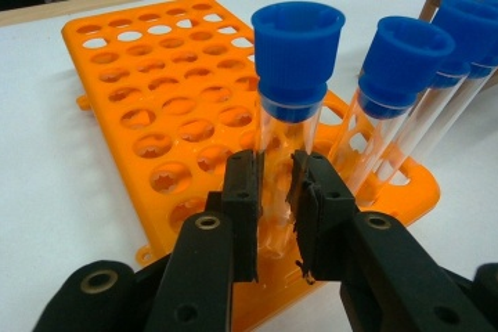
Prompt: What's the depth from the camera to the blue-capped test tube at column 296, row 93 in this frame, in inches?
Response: I'd estimate 2.2 in.

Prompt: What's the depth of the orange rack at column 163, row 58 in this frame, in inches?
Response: I'd estimate 7.6 in.

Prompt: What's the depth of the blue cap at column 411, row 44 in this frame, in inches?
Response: I'd estimate 2.4 in.

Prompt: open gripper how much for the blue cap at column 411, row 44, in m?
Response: It's about 0.013 m across.

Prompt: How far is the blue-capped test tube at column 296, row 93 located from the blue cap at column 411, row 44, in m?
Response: Looks like 0.027 m.

